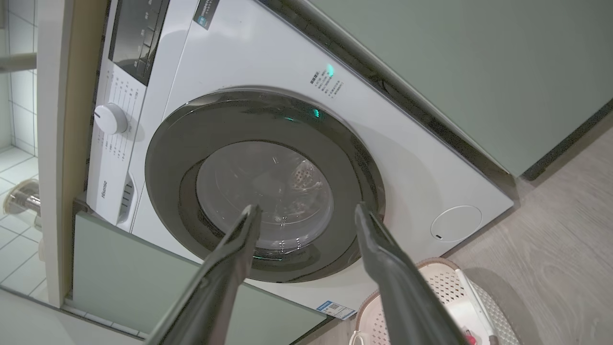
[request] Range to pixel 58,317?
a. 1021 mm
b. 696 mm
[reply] b
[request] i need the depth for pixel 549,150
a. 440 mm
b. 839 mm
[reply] a
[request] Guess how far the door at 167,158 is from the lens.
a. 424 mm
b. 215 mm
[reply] a
